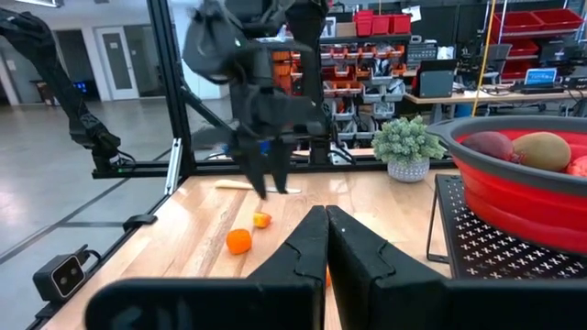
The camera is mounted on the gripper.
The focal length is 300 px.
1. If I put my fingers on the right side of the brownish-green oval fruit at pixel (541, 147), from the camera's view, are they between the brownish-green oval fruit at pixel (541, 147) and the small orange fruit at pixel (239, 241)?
no
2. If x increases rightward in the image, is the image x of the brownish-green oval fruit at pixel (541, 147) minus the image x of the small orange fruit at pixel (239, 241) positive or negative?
positive
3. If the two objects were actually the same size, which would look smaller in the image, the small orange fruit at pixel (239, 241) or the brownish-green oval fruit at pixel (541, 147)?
the small orange fruit
